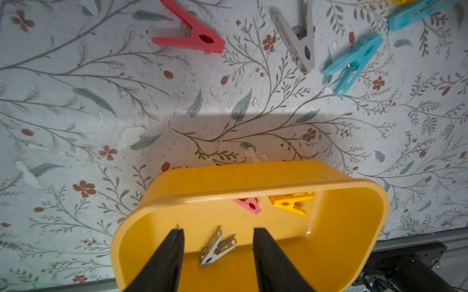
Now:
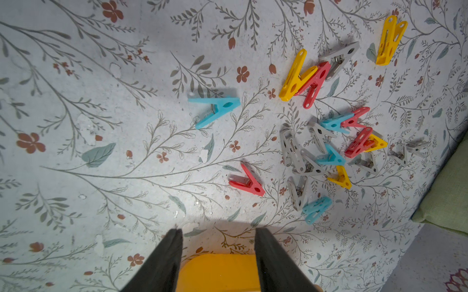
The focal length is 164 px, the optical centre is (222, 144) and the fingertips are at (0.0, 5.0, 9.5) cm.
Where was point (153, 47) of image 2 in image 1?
out of view
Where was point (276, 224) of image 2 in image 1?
[279, 110]
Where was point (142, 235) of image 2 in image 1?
[73, 155]
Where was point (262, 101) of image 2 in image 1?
out of view
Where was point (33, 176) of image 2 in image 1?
out of view
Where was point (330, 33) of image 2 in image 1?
out of view
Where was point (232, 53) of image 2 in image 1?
out of view
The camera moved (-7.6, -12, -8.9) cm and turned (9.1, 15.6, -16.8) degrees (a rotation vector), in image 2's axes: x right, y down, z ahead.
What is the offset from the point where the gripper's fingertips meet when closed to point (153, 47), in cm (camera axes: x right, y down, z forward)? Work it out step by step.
In image 1: out of view, so can't triangulate
Depth by eye ≈ 15.0 cm
Right of the camera ≈ -6.3 cm
Down from the camera ≈ -8.4 cm
Offset = (right, down, depth) - fingertips = (-6.3, -8.4, 15.0) - (0.0, 5.0, 9.5) = (-6.3, -13.4, 5.5) cm
Would the fingertips close on that exact spot? no
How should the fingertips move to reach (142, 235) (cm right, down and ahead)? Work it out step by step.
In image 1: (73, 155)
Lens distortion: small
Corrected for the turn = (73, 155) rotated by (-9.1, -15.6, 16.8) degrees = (-38, 121)
Parallax in x = -38 - 142 = -180 px
Pixels from centre = -38 - 222 = -260 px
Depth = (focal length · move right - pixels from centre · move ahead) / parallax = (164 · (-7.6) - (-260) · (-8.9)) / (-180) = (-1246.4 - 2314) / (-180) = -3560.4 / (-180) = 19.8 cm
Right of the camera ≈ -9.6 cm
Down from the camera ≈ 10.3 cm
Offset = (right, down, depth) - fingertips = (-9.6, 10.3, 19.8) - (0.0, 5.0, 9.5) = (-9.6, 5.3, 10.3) cm
Would the fingertips close on that exact spot? no
